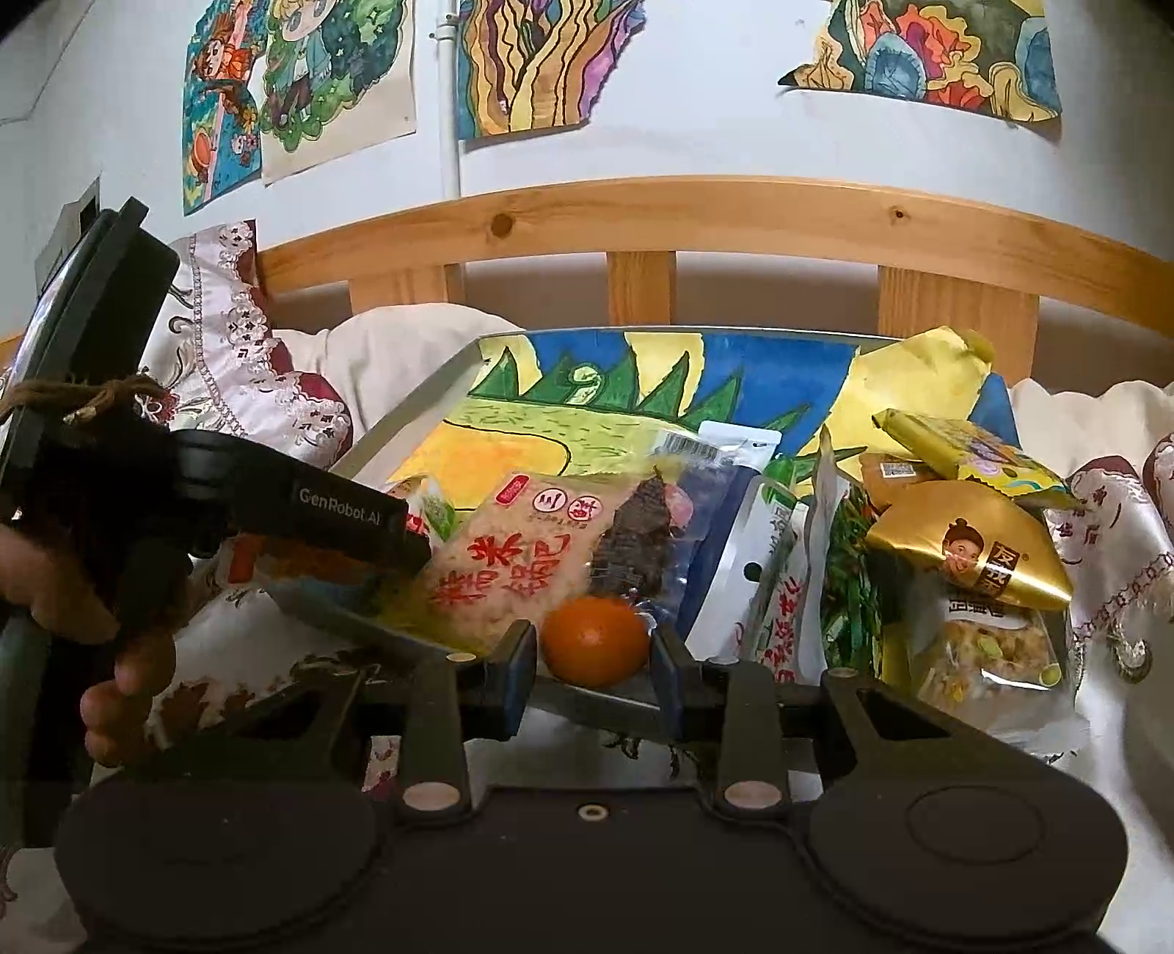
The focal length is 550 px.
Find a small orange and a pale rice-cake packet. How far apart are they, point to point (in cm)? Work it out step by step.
Small orange: pixel (596, 641), depth ~ 13.4 cm
Pale rice-cake packet: pixel (514, 558), depth ~ 22.6 cm
Offset in the image plane ~ 3.5 cm
Depth offset = 22.6 - 13.4 = 9.2 cm
Total distance = sqrt(offset in the image plane**2 + depth offset**2) = sqrt(3.5**2 + 9.2**2) = 9.8 cm
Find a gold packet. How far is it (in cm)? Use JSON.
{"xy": [969, 544], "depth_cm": 12.4}
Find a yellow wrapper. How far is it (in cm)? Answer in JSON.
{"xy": [969, 456], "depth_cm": 15.5}
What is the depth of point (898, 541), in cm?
13.6
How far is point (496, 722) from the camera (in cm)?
9.5
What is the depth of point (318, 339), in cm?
41.3
